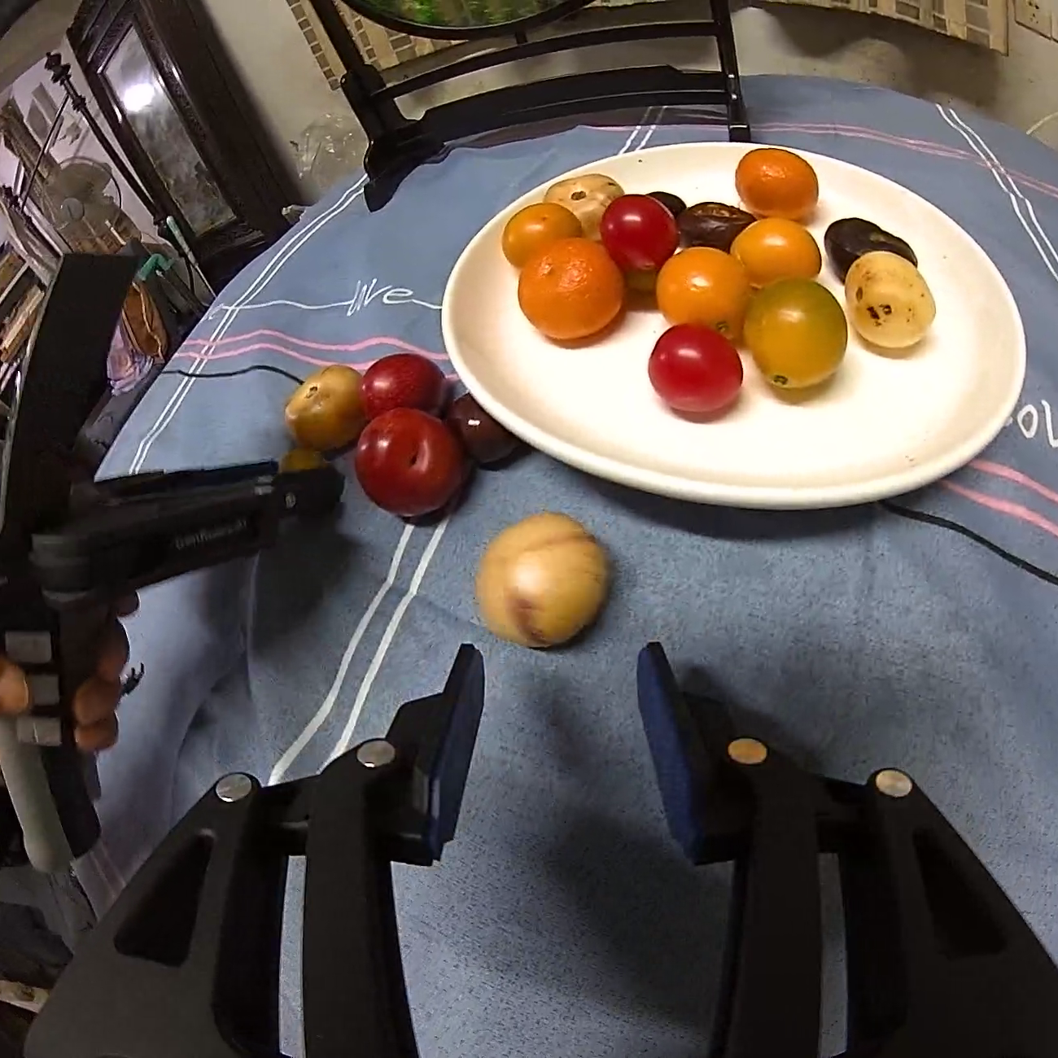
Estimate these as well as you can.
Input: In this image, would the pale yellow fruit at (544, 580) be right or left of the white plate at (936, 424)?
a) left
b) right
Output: a
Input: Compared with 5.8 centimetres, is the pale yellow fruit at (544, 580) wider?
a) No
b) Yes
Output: a
